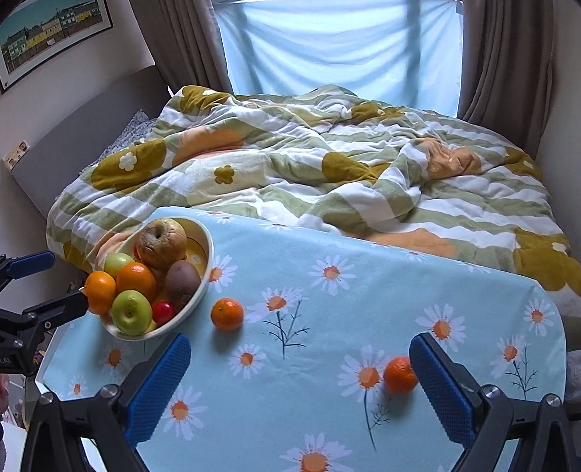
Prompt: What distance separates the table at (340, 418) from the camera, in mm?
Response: about 199 mm

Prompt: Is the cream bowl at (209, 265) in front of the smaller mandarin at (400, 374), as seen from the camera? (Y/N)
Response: N

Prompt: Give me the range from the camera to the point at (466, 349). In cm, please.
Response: about 21.6 cm

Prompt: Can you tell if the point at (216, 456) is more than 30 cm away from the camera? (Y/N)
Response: N

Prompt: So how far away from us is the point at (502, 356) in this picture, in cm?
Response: about 19.7 cm

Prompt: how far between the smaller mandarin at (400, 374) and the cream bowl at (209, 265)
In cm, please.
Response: about 24.0 cm

